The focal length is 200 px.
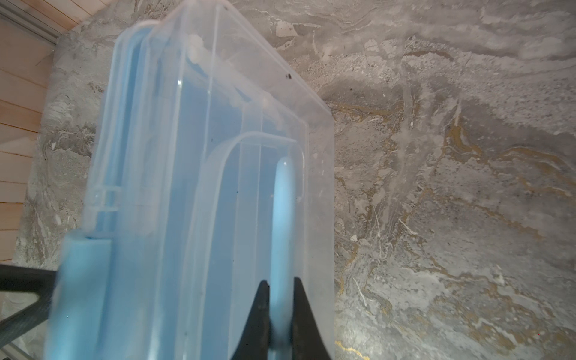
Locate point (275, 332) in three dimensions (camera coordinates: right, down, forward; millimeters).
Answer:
(0, 48, 67)

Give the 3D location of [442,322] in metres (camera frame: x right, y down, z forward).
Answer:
(0.132, 0.106, 0.157)

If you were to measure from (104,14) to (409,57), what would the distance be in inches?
25.49

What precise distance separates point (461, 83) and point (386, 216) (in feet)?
0.41

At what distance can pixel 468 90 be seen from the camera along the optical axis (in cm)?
17.2

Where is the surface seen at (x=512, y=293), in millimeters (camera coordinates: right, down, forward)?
(171, 78, 144)

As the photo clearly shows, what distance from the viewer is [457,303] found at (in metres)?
0.15

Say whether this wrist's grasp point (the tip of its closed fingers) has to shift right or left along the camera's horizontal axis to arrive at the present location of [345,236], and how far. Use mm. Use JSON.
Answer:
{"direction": "right", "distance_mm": 70}

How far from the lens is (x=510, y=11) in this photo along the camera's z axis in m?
0.17

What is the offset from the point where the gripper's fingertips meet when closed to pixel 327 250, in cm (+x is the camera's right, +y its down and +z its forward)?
(5.3, 1.7, 10.1)

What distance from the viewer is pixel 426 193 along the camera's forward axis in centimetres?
17.3

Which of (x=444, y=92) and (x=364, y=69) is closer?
(x=444, y=92)

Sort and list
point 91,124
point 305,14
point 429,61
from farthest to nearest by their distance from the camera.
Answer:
point 91,124 → point 305,14 → point 429,61

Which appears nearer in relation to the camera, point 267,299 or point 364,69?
point 267,299

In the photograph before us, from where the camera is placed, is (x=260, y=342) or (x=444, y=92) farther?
(x=444, y=92)

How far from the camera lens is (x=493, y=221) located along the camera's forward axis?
15.4cm

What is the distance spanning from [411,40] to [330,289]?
0.24m

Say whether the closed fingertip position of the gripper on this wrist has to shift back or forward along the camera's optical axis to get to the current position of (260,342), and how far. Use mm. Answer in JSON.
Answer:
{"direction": "back", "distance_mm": 34}

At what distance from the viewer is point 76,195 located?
403 millimetres

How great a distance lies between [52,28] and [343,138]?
2.897 feet

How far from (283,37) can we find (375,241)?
248 millimetres

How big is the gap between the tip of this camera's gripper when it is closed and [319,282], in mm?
117

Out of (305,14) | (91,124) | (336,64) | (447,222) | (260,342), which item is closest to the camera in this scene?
(260,342)

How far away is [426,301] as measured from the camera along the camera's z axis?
6.39 inches

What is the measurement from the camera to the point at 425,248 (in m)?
0.17

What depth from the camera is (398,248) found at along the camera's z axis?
0.17 metres

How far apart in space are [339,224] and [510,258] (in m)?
0.12
